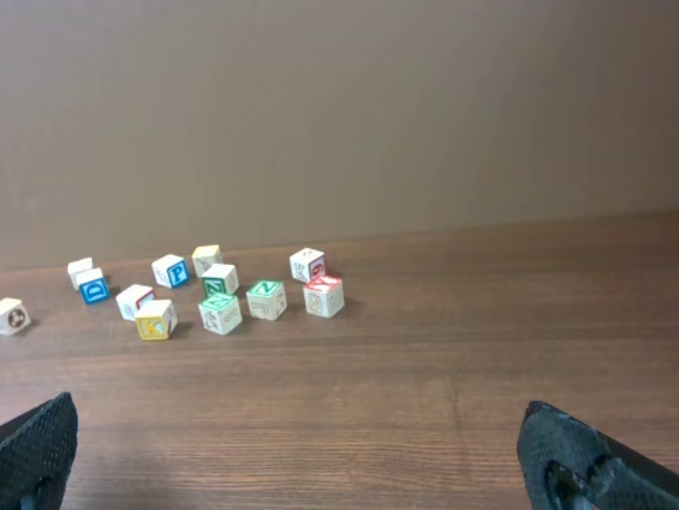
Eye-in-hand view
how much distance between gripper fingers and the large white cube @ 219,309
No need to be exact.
Roughly 37 centimeters

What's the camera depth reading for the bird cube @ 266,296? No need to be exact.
Roughly 47 centimeters

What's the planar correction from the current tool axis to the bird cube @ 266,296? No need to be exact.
3 centimeters to the left, 16 centimeters down

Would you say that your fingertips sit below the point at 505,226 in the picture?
Yes

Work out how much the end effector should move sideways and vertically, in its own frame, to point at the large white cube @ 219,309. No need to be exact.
8 centimeters to the left, 17 centimeters down

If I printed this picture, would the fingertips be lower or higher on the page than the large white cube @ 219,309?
Lower

